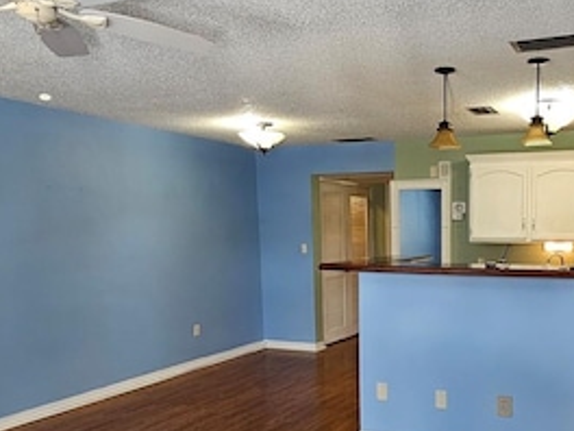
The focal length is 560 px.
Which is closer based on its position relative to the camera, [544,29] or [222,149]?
[544,29]

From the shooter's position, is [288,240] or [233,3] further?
[288,240]

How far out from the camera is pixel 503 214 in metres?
4.92

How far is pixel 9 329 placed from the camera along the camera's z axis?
15.6 feet

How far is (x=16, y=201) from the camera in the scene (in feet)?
16.1

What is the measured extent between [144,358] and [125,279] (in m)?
0.77

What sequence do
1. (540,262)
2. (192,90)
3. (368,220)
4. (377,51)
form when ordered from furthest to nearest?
(368,220) → (540,262) → (192,90) → (377,51)

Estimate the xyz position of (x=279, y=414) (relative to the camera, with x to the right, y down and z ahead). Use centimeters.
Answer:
(-5, 160, 447)

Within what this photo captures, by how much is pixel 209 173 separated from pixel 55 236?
1846 mm

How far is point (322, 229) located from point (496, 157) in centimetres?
247

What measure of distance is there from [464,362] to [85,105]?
3.51 metres

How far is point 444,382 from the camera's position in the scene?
132 inches

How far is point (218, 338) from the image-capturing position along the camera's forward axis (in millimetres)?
6481

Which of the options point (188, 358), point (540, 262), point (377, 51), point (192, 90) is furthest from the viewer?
point (188, 358)

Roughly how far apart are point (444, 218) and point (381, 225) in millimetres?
2548

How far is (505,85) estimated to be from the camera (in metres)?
3.66

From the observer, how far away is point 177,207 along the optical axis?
6127mm

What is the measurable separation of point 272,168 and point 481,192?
9.03 feet

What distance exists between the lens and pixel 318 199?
679 cm

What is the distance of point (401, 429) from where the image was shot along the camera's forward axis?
353cm

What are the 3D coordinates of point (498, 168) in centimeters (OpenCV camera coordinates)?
(195, -44, 497)

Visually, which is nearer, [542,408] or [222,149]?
[542,408]

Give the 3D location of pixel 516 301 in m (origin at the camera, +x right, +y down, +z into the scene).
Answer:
(1.36, 0.50, 3.10)
